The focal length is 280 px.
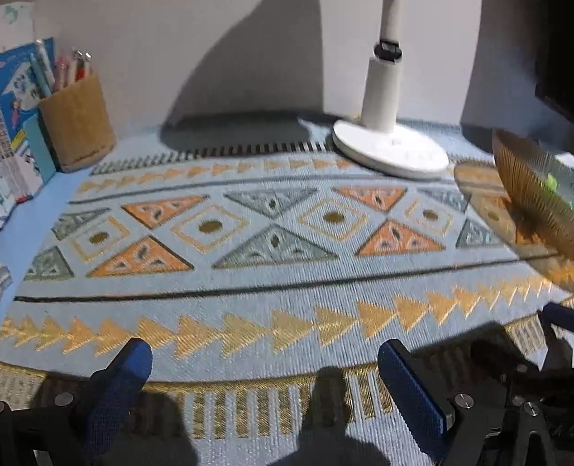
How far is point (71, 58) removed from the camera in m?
0.215

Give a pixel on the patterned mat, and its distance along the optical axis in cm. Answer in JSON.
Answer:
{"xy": [256, 276], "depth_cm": 17.5}

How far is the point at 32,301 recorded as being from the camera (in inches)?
5.55

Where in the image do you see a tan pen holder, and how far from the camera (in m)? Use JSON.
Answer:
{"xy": [78, 127], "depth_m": 0.267}

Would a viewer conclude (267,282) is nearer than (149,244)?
Yes

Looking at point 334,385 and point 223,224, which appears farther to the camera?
point 223,224

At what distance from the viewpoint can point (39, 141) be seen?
24.9 centimetres

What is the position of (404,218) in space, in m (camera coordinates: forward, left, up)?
(0.231, -0.104, 0.014)

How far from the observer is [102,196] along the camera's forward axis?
0.243m

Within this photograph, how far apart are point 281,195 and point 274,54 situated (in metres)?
0.232

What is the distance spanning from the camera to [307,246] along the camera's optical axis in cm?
19.8

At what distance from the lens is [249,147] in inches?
12.50

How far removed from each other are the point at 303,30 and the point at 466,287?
1.177 ft

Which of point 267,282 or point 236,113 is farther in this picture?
point 236,113

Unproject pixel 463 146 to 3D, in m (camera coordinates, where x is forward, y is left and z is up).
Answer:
(0.400, -0.309, 0.158)

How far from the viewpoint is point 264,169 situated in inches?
10.98

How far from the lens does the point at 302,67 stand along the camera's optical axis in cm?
34.6

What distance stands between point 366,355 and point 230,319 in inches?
3.12

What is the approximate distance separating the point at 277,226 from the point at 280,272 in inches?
1.78
